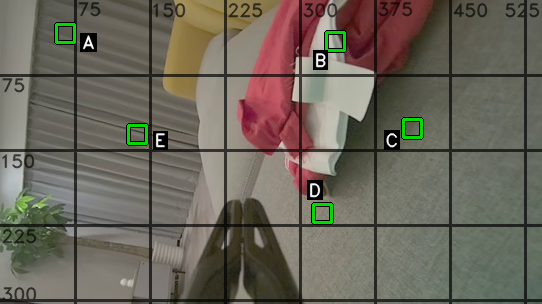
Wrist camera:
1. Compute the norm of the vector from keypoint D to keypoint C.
0.08 metres
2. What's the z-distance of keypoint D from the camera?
0.22 metres
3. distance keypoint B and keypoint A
3.90 metres
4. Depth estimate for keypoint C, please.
0.17 metres
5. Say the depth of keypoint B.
0.17 metres
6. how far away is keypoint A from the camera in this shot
3.16 metres
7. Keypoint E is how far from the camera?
3.61 metres
